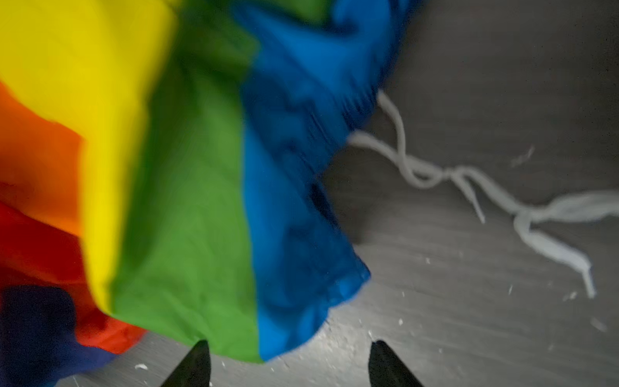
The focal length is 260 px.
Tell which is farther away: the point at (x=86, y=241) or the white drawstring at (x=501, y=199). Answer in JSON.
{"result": "white drawstring at (x=501, y=199)"}

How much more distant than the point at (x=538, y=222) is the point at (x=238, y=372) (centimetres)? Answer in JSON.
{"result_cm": 6.4}

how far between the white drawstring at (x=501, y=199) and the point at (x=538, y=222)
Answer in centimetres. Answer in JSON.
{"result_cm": 2.0}

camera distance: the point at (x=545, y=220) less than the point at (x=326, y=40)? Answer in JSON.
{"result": false}

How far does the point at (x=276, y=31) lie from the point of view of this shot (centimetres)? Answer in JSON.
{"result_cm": 11.6}

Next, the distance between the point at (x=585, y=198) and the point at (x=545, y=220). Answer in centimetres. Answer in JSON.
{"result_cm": 1.9}

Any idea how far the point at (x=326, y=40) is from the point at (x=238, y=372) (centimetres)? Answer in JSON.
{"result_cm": 23.0}

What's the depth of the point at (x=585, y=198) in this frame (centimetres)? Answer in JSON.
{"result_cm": 13.7}

